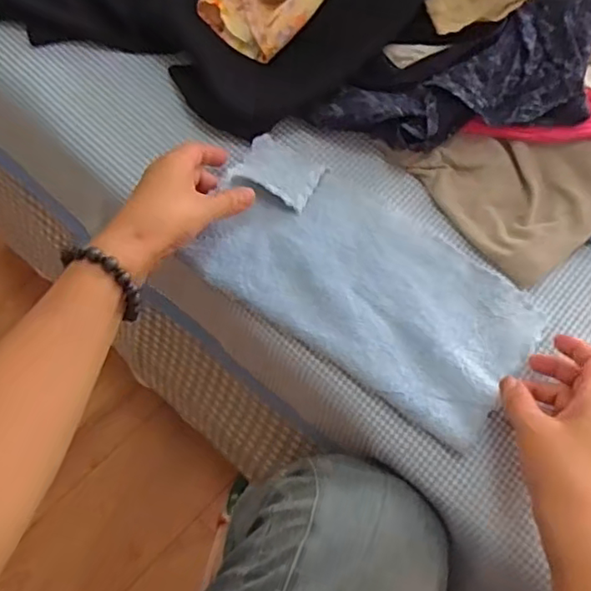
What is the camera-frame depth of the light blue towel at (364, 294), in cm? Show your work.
Opposite edges: (224, 176), (519, 371)
Actual size parallel to the image plane ≈ 28.7 cm
Size in the image = √((519 - 224)² + (371 - 176)²) = 354 px
Focal length ≈ 600 px
Distance = focal length · actual size / size in the image = 600 · 28.7 / 354 = 48.6 cm
